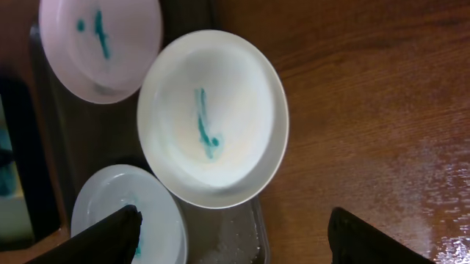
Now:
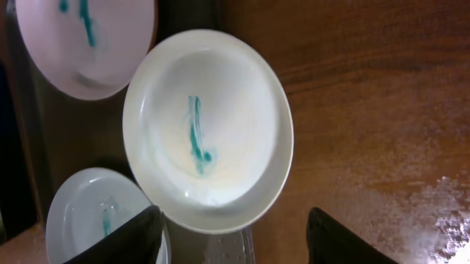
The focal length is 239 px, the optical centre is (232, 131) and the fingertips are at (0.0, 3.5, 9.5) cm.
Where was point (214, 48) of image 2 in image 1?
[214, 45]
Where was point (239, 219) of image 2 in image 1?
[244, 195]
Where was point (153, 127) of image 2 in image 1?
[163, 121]
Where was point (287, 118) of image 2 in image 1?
[282, 100]
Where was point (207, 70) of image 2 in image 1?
[209, 66]
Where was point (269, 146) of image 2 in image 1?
[268, 127]
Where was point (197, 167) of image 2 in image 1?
[206, 153]
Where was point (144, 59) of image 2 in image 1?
[153, 62]
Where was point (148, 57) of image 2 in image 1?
[157, 60]
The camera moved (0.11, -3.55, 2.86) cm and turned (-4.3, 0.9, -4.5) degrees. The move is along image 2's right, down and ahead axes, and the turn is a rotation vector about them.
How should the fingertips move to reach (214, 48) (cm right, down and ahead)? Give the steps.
In image 1: (214, 45)
Lens distortion: small
Corrected for the turn = (214, 45) rotated by (4.3, -0.9, 4.5) degrees = (217, 23)
Parallax in y = 23 − 48 = -25 px
Pixels from centre = 23 − 131 = -108 px
Depth = (focal length × move down − pixels from centre × move ahead) ÷ parallax = (239 × (-3.55) − (-108) × 2.86) ÷ (-25) = (-848.45 − (-308.88)) ÷ (-25) = -539.57 ÷ (-25) = 21.6 cm
Right of the camera = (x − centre x) × depth ÷ focal length = (214 − 232) × 21.6 ÷ 239 = -1.6 cm
Down from the camera = (y − centre y) × depth ÷ focal length = (48 − 131) × 21.6 ÷ 239 = -7.5 cm
From the fingertips = (right, down, depth) − fingertips = (-1.6, -7.5, 21.6) − (0.0, 3.5, 9.5) = (-1.6, -11.0, 12.1) cm
Would the fingertips close on that exact spot? no
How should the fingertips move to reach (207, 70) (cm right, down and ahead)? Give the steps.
In image 1: (209, 66)
Lens distortion: small
Corrected for the turn = (209, 66) rotated by (4.3, -0.9, 4.5) degrees = (211, 44)
Parallax in y = 44 − 70 = -26 px
Pixels from centre = 44 − 131 = -87 px
Depth = (focal length × move down − pixels from centre × move ahead) ÷ parallax = (239 × (-3.55) − (-87) × 2.86) ÷ (-26) = (-848.45 − (-248.82)) ÷ (-26) = -599.63 ÷ (-26) = 23.1 cm
Right of the camera = (x − centre x) × depth ÷ focal length = (207 − 232) × 23.1 ÷ 239 = -2.4 cm
Down from the camera = (y − centre y) × depth ÷ focal length = (70 − 131) × 23.1 ÷ 239 = -5.9 cm
From the fingertips = (right, down, depth) − fingertips = (-2.4, -5.9, 23.1) − (0.0, 3.5, 9.5) = (-2.4, -9.4, 13.6) cm
Would the fingertips close on that exact spot? no
